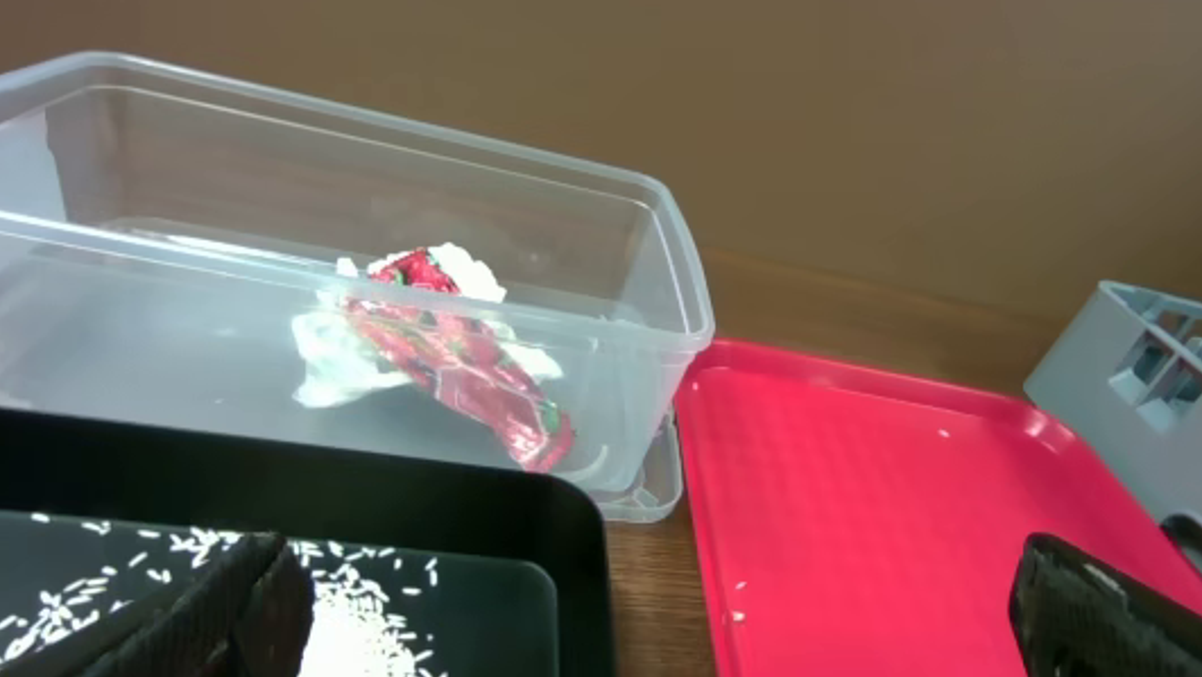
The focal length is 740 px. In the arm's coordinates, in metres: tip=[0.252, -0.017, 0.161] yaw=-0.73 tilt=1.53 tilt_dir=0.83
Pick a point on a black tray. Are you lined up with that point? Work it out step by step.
Black tray: pixel (64, 467)
Going straight down, the gripper lands: below the image
Error right in the image ~ -0.175 m
Error up in the image ~ 0.131 m
Image right, in the arm's axes = (cos(yaw), sin(yaw)) = (cos(-0.73), sin(-0.73)) = (0.745, -0.667)
Image up, in the arm's axes = (-sin(yaw), cos(yaw)) = (0.667, 0.745)
Move = error right * image right + error up * image up = -0.175 * (0.745, -0.667) + 0.131 * (0.667, 0.745) = (-0.043, 0.214) m
Goal = tip + move = (0.252, -0.017) + (-0.043, 0.214) = (0.209, 0.197) m
Length of the move = sqrt((-0.043)**2 + 0.214**2) = 0.218 m
Lined up (within 0.02 m)? 0.218 >= 0.02, so no
